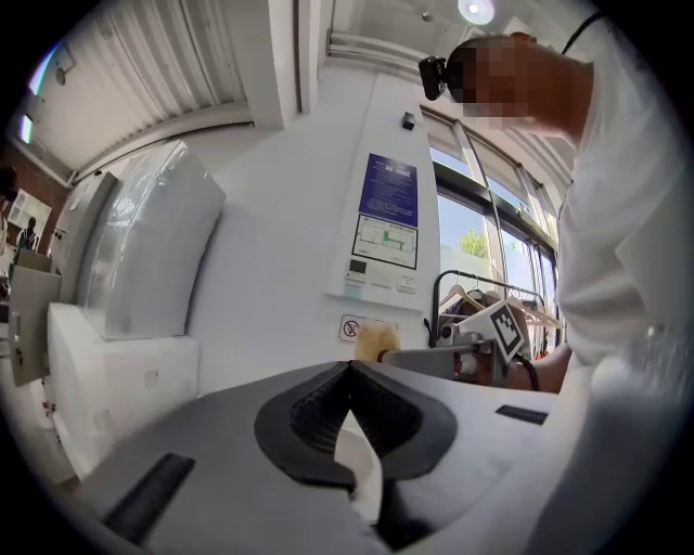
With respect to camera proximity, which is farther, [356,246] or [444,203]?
[444,203]

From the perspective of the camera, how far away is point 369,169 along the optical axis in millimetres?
811

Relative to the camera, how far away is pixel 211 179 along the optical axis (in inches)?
20.56

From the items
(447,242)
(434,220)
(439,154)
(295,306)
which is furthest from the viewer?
(439,154)

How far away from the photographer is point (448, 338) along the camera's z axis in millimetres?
200

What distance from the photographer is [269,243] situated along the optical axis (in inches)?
26.64

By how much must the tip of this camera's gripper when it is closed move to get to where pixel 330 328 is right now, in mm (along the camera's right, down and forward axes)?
(-81, 157, 531)

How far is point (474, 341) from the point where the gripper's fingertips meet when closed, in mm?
138

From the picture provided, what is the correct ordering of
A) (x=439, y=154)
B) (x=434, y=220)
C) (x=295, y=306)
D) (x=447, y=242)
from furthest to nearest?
1. (x=439, y=154)
2. (x=447, y=242)
3. (x=434, y=220)
4. (x=295, y=306)

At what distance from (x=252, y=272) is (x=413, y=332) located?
2.424ft

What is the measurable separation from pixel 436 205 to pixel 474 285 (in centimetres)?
48.7

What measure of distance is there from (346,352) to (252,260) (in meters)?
0.561

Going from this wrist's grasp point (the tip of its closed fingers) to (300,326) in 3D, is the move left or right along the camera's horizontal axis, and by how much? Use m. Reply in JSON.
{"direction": "left", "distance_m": 0.198}

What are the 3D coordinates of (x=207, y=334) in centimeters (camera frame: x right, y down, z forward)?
(-60.0, 24.5, 54.9)

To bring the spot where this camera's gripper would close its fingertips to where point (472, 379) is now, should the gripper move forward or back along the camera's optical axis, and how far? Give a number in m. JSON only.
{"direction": "forward", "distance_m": 0.025}

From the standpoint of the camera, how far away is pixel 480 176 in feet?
4.667

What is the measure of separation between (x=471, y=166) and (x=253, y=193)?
2.479 m

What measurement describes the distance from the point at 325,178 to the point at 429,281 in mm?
734

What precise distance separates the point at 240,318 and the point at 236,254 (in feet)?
0.930

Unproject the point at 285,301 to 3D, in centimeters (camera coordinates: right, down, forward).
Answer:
(-25.4, 10.1, 63.6)

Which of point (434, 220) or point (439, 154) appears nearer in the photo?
point (434, 220)

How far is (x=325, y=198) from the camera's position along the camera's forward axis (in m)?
0.746

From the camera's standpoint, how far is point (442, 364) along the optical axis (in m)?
0.132

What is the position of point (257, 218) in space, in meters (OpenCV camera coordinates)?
(-0.432, -0.281, 0.695)

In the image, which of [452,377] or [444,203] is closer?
[452,377]

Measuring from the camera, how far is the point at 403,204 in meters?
0.782

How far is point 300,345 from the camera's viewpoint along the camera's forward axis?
608 mm
